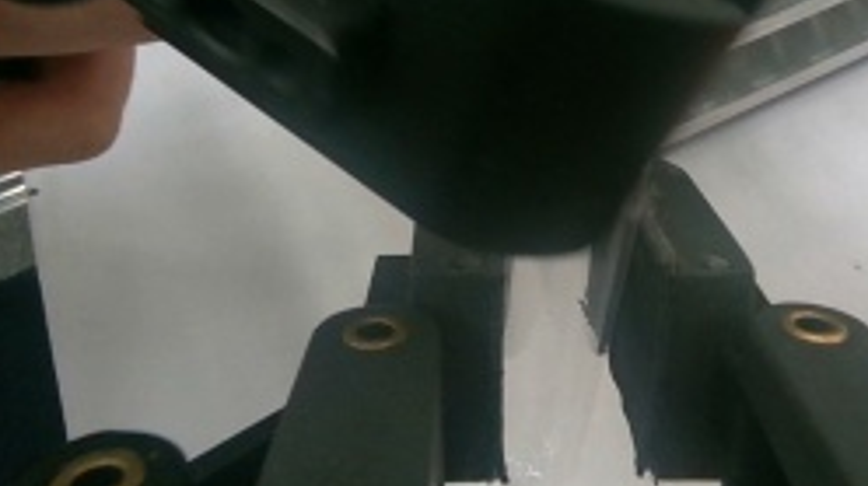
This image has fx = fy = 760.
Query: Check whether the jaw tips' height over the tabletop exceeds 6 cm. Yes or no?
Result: yes
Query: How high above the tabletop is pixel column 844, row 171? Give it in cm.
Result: approx. 0.0 cm
